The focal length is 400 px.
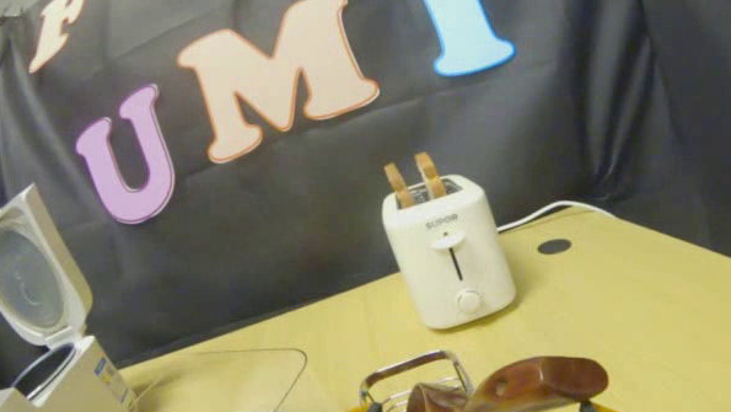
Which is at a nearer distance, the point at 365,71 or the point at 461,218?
the point at 461,218

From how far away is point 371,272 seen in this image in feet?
2.62

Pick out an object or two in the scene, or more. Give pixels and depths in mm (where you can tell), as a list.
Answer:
- spoon (496,394)
- toaster (450,249): 414 mm
- table (707,342): 230 mm

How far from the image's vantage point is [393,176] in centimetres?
53.0

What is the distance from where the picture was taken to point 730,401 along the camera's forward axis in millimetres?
159

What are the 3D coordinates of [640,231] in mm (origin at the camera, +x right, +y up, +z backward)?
(420, -36, -496)

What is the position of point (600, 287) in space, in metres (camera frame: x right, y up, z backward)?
(0.280, -0.109, -0.400)

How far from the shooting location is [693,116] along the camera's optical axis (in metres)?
0.60

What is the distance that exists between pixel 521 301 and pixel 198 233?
66.2cm

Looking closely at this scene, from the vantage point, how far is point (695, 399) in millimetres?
182

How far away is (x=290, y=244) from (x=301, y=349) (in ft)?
0.98

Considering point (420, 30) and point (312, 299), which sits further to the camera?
point (312, 299)

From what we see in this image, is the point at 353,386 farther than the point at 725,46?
No

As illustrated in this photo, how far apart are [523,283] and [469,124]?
0.38 m

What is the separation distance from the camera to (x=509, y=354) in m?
0.35

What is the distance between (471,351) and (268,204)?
0.54m

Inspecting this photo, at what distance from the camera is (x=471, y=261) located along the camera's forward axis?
16.38 inches

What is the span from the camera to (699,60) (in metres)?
0.55
